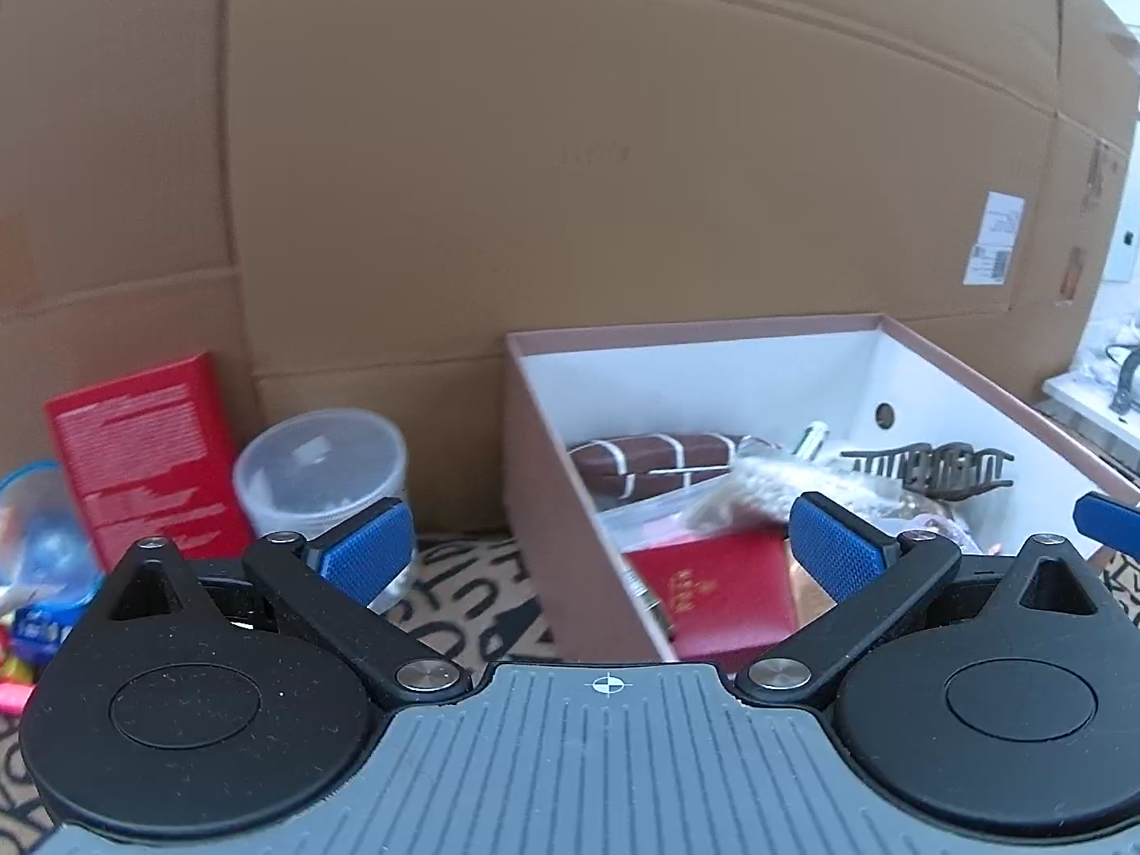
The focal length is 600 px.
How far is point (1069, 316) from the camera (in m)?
0.623
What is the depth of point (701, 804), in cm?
3.9
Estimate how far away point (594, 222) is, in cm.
32.7
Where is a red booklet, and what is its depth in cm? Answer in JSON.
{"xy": [720, 587], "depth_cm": 23.8}
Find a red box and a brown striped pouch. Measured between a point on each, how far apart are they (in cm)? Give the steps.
Red box: at (147, 455), depth ≈ 23.7 cm
Brown striped pouch: at (652, 459), depth ≈ 34.7 cm
Difference across the image ≈ 26.1 cm
Depth difference = 34.7 − 23.7 = 11.0 cm
Distance = √(difference across the image² + depth difference²) = √(26.1² + 11.0²) = 28.3 cm
